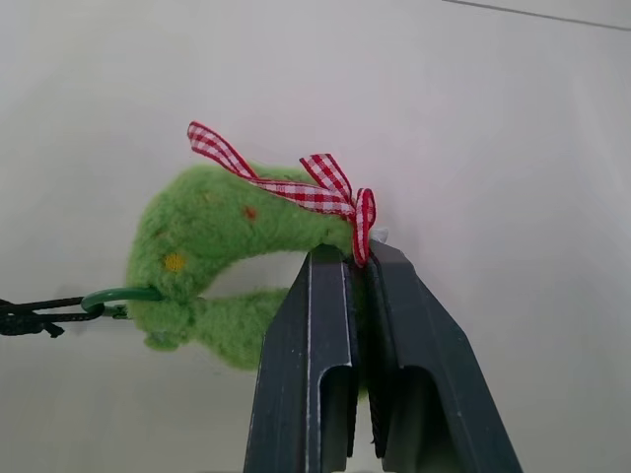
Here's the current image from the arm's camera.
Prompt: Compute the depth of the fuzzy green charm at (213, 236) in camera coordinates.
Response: 10.1 centimetres

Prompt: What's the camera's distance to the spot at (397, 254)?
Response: 8.3 centimetres

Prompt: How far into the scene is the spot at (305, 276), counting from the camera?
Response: 7.9 centimetres

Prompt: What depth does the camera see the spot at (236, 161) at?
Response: 10.6 centimetres

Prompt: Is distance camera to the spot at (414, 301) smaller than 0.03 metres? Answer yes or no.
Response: no

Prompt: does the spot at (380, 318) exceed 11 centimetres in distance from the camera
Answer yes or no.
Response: no

